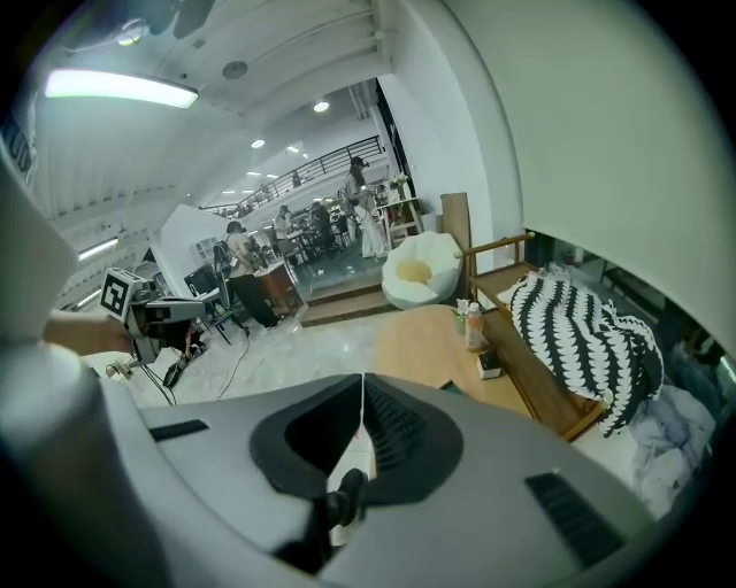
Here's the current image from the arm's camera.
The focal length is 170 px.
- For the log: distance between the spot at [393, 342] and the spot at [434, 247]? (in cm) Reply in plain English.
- Straight-line distance, the spot at [393, 342] to the spot at [434, 247]: 121.8 cm.
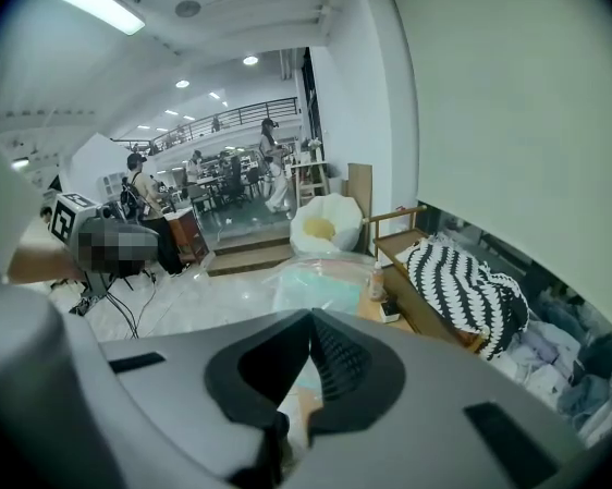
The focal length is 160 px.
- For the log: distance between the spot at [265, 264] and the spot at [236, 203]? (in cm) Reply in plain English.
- Straight-line distance, the spot at [265, 264] to the spot at [236, 203]: 252.8 cm.
